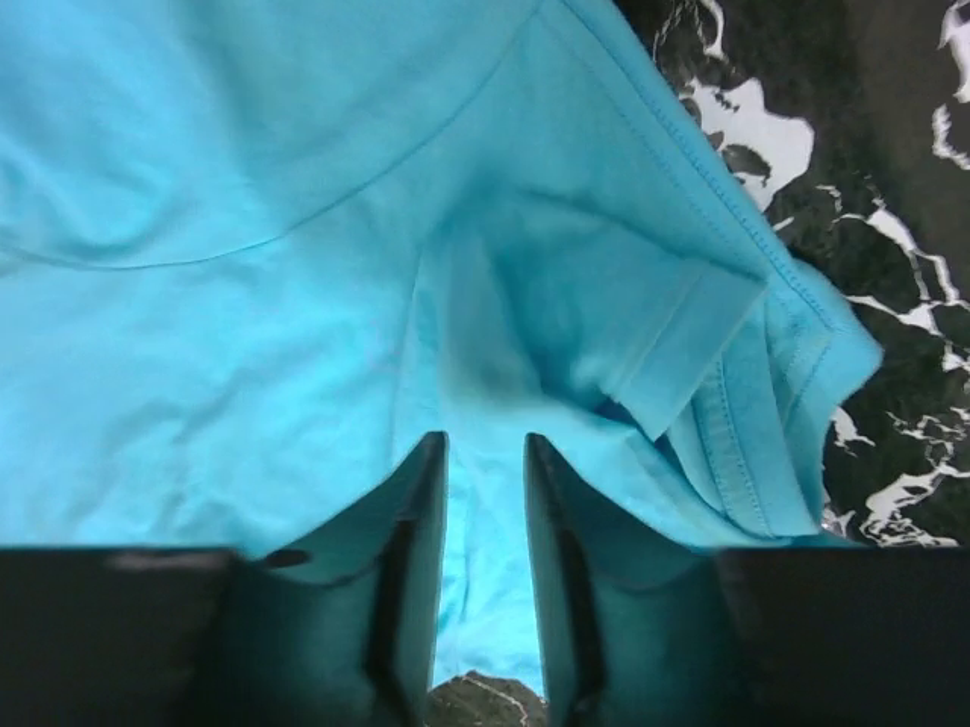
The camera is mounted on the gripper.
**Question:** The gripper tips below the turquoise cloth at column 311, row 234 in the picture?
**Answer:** Yes.

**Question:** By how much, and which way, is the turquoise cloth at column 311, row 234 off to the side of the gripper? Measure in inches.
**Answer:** For the turquoise cloth at column 311, row 234: 2.1 inches left.

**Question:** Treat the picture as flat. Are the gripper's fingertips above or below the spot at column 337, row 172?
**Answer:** The gripper's fingertips appear below the spot at column 337, row 172 in the picture.

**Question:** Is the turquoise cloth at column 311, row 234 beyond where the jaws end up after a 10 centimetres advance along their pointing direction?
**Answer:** No

